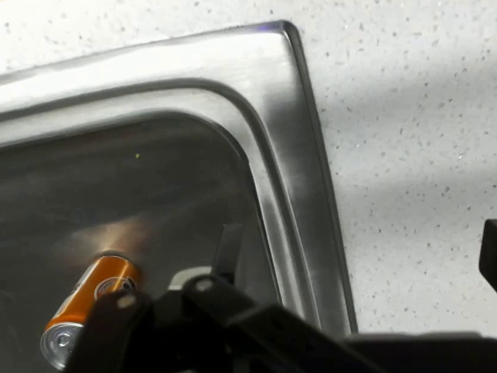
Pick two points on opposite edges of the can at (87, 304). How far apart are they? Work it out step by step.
Physical span ≈ 11.2 cm
Opposite edges: (43, 356), (127, 260)
Apparent span = sqrt((127 - 43)^2 + (356 - 260)^2) = 128 px
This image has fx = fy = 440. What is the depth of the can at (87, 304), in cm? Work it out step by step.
Distance from the camera = focal length * physical span / apparent span = 440 * 11.2 / 128 = 38.5 cm
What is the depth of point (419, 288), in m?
0.316
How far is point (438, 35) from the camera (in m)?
0.255
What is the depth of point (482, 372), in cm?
8.3
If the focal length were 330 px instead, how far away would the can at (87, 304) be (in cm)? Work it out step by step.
Distance from the camera = focal length * physical span / apparent span = 330 * 11.2 / 128 = 28.9 cm
